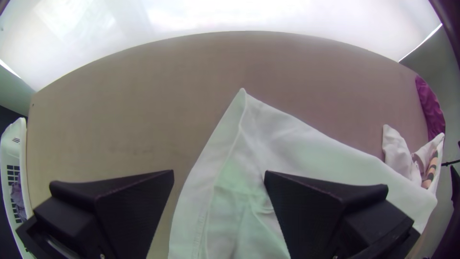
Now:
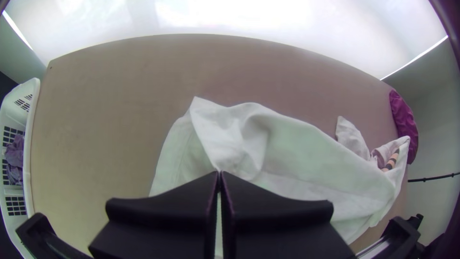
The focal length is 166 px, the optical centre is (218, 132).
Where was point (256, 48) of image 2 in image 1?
[282, 45]
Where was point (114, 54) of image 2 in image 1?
[94, 79]
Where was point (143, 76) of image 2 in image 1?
[132, 106]
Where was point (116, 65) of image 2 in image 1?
[97, 95]
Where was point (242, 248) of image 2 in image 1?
on the gripper
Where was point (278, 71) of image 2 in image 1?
[316, 76]
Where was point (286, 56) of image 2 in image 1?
[320, 53]
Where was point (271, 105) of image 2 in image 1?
[316, 128]
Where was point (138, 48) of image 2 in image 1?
[122, 66]
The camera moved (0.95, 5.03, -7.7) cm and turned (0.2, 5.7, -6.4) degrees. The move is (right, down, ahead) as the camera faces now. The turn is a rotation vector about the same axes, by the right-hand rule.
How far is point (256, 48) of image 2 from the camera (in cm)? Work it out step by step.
Match in image 1: (282, 45)
Lens distortion: too large to triangulate
Estimated depth ≈ 27.4 cm
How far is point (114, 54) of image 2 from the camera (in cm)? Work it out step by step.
Match in image 1: (94, 79)
Lens distortion: too large to triangulate
Estimated depth ≈ 23.7 cm
